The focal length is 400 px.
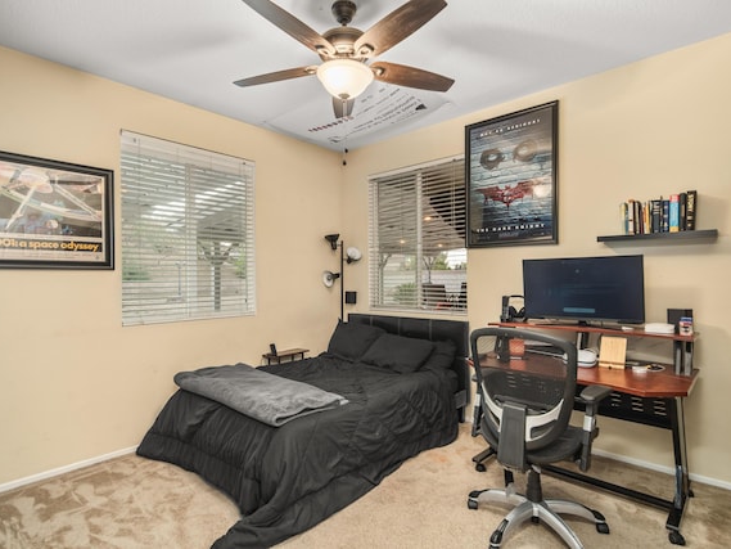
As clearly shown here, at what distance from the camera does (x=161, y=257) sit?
313 cm

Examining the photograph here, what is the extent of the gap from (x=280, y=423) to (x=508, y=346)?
1.28m

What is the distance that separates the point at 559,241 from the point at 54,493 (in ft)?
12.2

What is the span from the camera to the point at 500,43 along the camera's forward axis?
96.5 inches

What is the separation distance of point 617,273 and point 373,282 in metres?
2.35

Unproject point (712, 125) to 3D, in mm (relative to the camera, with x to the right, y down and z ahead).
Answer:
(2098, -903, 2472)

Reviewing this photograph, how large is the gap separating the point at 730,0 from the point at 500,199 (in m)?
1.65

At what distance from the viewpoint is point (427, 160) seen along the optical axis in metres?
3.86

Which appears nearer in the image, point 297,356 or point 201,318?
point 201,318

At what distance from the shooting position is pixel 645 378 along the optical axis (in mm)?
2220

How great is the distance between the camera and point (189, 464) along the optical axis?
8.44 feet

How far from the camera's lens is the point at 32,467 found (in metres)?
2.49

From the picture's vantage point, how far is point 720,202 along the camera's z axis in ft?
8.02

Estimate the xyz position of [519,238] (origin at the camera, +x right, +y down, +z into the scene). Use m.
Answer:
(1.23, -0.29, 3.23)

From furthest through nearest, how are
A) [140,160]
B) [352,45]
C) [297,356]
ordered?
1. [297,356]
2. [140,160]
3. [352,45]

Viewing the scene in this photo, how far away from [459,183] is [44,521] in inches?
146

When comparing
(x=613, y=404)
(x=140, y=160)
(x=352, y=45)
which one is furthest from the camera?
(x=140, y=160)

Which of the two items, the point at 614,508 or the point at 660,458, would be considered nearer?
the point at 614,508

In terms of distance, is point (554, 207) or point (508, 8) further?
point (554, 207)

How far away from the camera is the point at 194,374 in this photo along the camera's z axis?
2.95 m

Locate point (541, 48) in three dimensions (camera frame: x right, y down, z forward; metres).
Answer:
(1.10, -1.41, 2.53)

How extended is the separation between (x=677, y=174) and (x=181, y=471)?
12.2 feet

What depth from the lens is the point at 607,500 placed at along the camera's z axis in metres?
2.30
